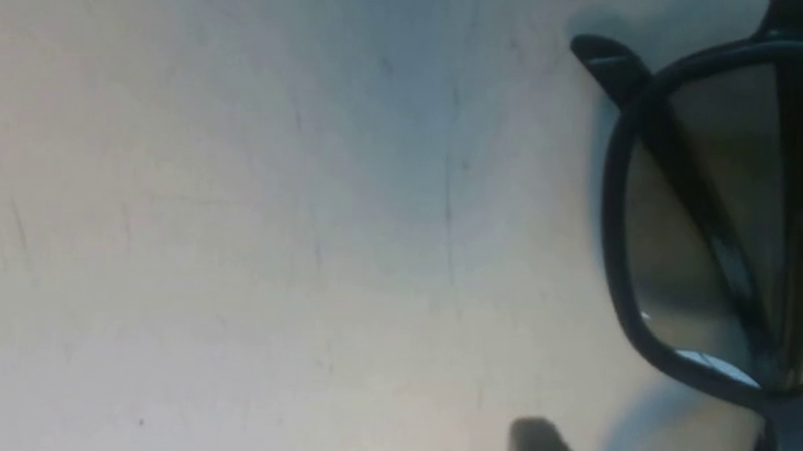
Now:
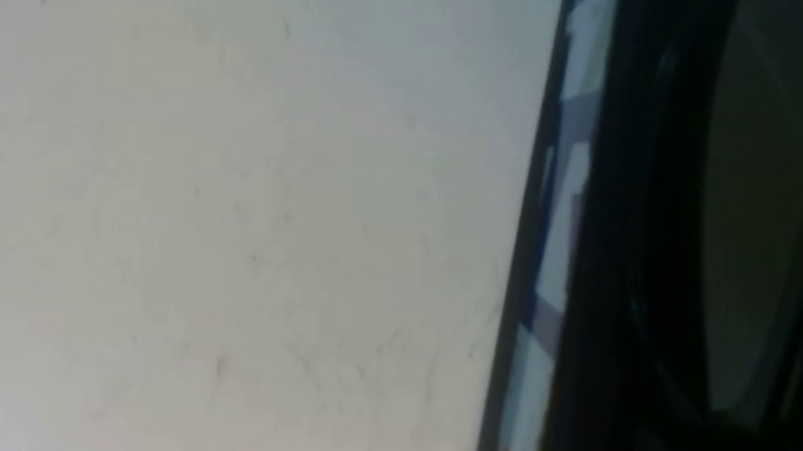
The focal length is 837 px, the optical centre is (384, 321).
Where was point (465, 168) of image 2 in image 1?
out of view
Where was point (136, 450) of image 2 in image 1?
out of view
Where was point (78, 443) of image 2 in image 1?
out of view
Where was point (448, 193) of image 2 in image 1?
out of view
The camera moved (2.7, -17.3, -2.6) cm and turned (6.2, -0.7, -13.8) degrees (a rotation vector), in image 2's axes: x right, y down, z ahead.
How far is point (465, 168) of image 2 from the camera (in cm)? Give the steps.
Same point in image 1: out of view, so can't triangulate
Depth ≈ 15.4 cm
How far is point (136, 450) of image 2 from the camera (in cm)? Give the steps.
Same point in image 1: out of view, so can't triangulate
Depth ≈ 16.2 cm
